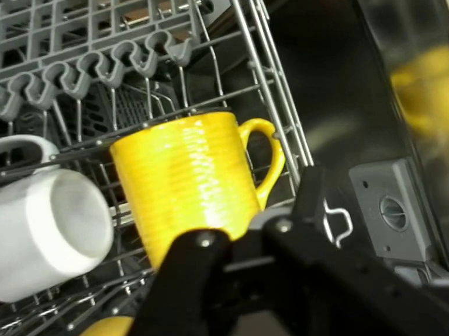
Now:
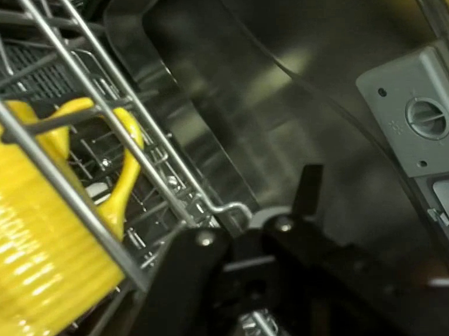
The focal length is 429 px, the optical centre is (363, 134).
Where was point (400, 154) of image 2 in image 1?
[372, 236]
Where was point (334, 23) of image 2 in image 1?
[341, 124]
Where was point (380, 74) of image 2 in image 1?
[365, 171]
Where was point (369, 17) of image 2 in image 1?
[363, 127]
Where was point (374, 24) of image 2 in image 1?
[366, 133]
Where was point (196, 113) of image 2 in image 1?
hidden
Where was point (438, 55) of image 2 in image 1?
[405, 168]
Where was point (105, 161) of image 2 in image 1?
hidden
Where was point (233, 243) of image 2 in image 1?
on the gripper
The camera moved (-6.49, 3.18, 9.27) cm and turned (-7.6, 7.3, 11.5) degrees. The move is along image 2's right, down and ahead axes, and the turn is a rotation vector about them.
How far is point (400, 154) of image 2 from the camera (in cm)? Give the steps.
Same point in image 1: (372, 236)
Lens distortion: small
Corrected for the turn = (372, 236) rotated by (7.6, -7.3, -11.5) degrees = (332, 180)
Parallax in x = 332 - 400 = -68 px
Pixels from centre = 332 - 363 = -31 px
Depth = (focal length * move right - pixels from centre * move ahead) / parallax = (429 * (-6.49) - (-31) * 9.27) / (-68) = (-2784.21 - (-287.37)) / (-68) = -2496.84 / (-68) = 36.7 cm
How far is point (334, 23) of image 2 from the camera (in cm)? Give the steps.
Same point in image 1: (341, 124)
Lens distortion: small
Corrected for the turn = (341, 124) rotated by (7.6, -7.3, -11.5) degrees = (278, 77)
Parallax in x = 278 - 334 = -56 px
Pixels from centre = 278 - 363 = -85 px
Depth = (focal length * move right - pixels from centre * move ahead) / parallax = (429 * (-6.49) - (-85) * 9.27) / (-56) = (-2784.21 - (-787.95)) / (-56) = -1996.26 / (-56) = 35.6 cm
